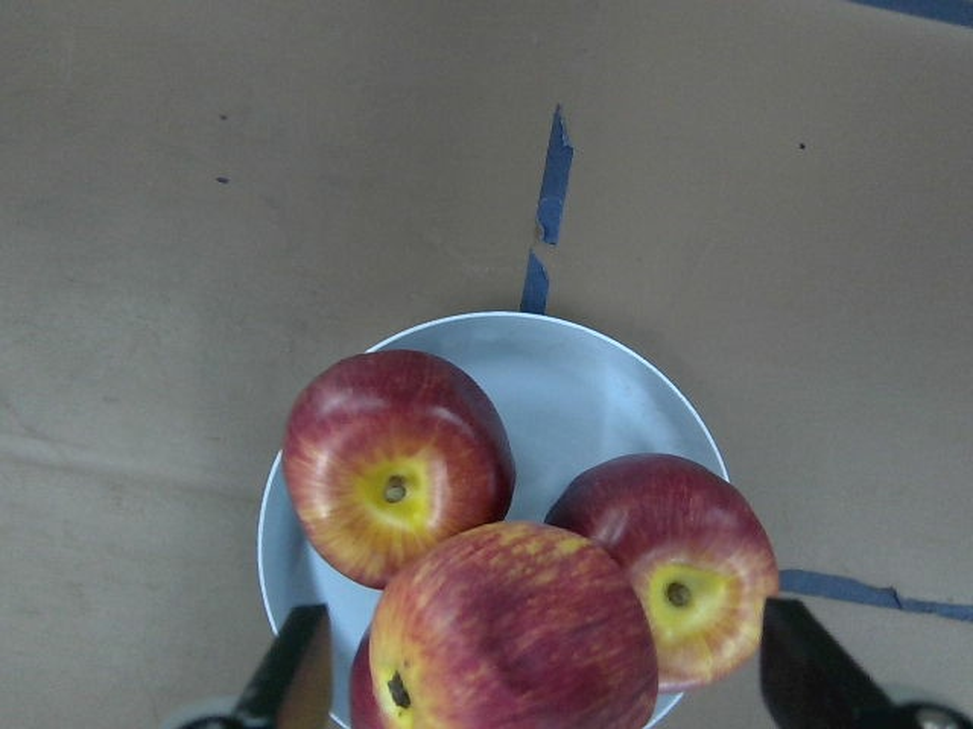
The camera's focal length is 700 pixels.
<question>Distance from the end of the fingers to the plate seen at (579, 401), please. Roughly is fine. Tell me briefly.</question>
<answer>Measured from the fingertips, the plate is 5 inches away.</answer>
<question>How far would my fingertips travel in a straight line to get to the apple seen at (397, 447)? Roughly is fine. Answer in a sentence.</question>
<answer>The gap between the jaw tips and the apple seen at (397, 447) is about 3 inches.</answer>
